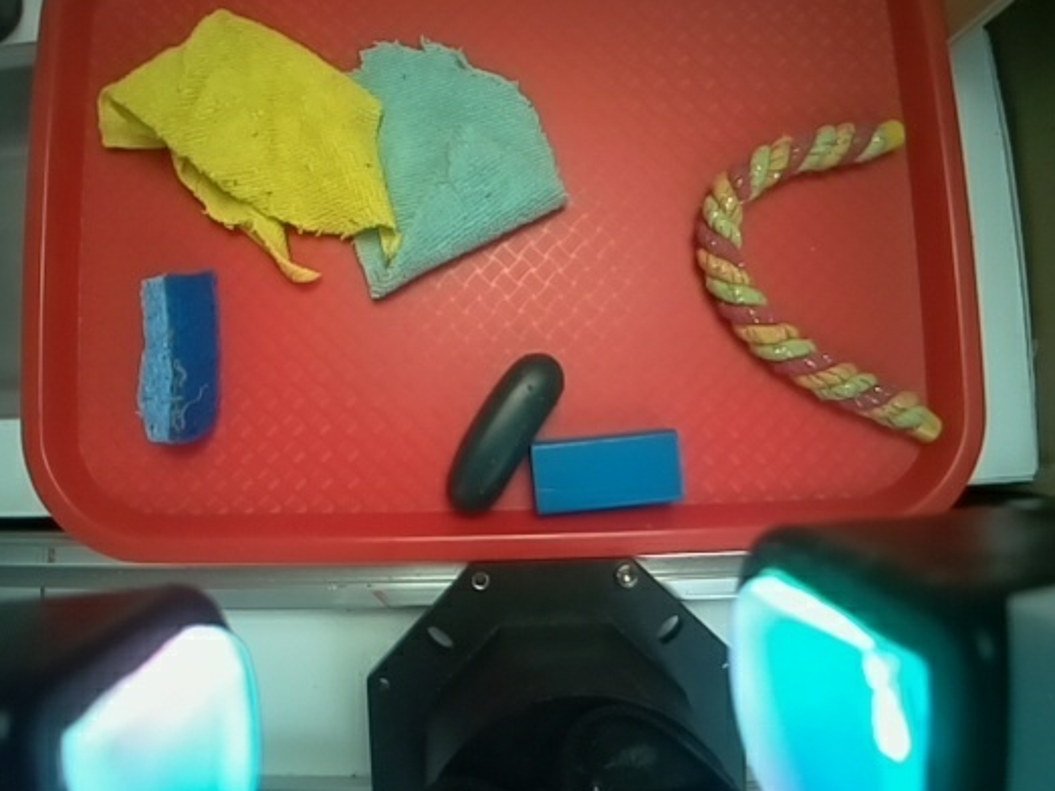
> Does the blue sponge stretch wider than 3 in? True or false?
false
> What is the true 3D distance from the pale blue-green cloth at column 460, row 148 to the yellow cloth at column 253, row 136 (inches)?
3.3
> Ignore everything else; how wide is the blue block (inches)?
1.1
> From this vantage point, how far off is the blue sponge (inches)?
10.3
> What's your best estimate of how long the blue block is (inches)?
2.3
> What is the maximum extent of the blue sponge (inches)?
2.7
